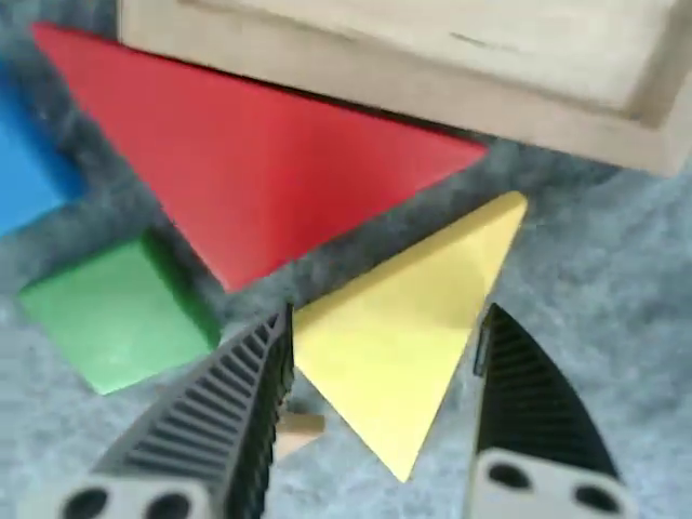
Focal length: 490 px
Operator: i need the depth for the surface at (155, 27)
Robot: 9.4 centimetres.
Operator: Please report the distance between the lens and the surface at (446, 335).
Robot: 12.3 centimetres.
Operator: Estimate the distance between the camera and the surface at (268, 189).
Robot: 10.8 centimetres.
